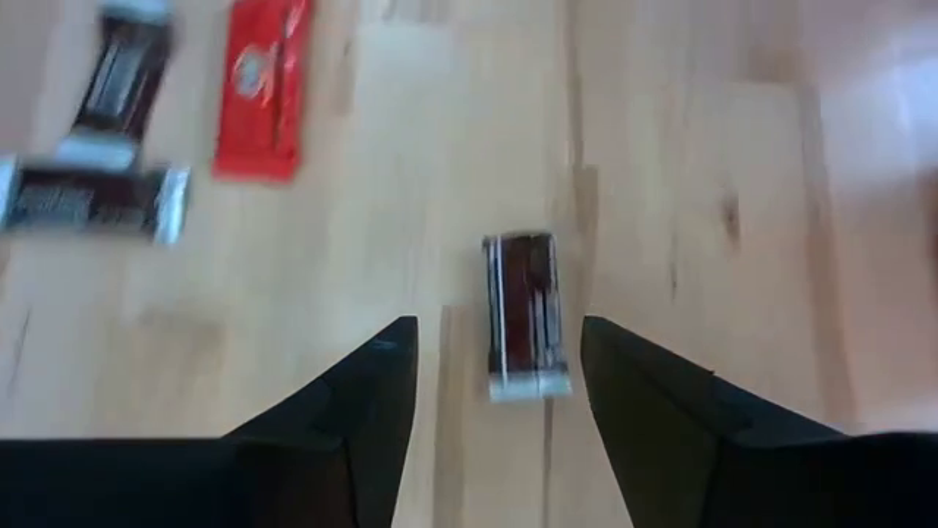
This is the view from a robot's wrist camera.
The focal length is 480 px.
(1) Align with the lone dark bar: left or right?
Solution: right
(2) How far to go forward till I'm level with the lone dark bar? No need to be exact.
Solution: Approx. 3 inches.
